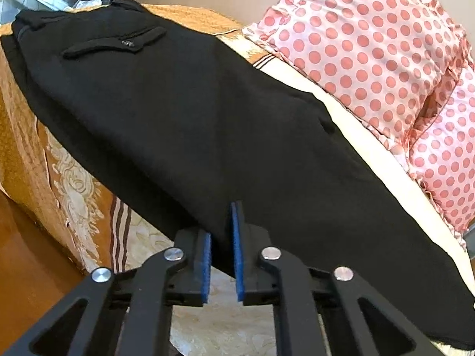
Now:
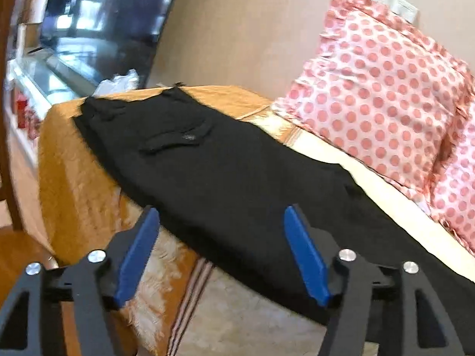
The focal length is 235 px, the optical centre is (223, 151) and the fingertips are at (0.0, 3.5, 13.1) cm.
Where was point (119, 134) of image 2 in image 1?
[42, 42]
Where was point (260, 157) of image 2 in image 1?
[215, 71]
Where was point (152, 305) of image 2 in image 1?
[89, 250]
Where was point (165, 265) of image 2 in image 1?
[87, 201]
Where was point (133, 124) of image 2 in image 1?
[62, 31]
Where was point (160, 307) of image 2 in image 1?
[94, 252]
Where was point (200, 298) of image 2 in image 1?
[127, 242]
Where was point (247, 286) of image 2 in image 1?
[172, 236]
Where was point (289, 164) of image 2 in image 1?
[251, 82]
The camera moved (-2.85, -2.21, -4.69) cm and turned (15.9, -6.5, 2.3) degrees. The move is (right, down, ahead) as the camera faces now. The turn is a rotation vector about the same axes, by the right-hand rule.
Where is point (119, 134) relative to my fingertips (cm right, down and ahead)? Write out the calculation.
Same point in image 1: (42, 42)
Lens distortion: too large to triangulate
Estimated depth ~ 20.4 cm
Right of the camera ~ -9.7 cm
Down from the camera ~ -1.6 cm
Offset = (right, down, depth) - fingertips = (-9.7, -1.6, 20.4) - (0.0, 3.5, 13.1) = (-9.7, -5.1, 7.3) cm
Between the fingers? no
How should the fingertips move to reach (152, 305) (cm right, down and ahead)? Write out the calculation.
Same point in image 1: (89, 250)
Lens distortion: too large to triangulate
Estimated depth ~ 22.3 cm
Right of the camera ~ -8.2 cm
Down from the camera ~ 18.0 cm
Offset = (right, down, depth) - fingertips = (-8.2, 18.0, 22.3) - (0.0, 3.5, 13.1) = (-8.2, 14.5, 9.2) cm
Between the fingers? no
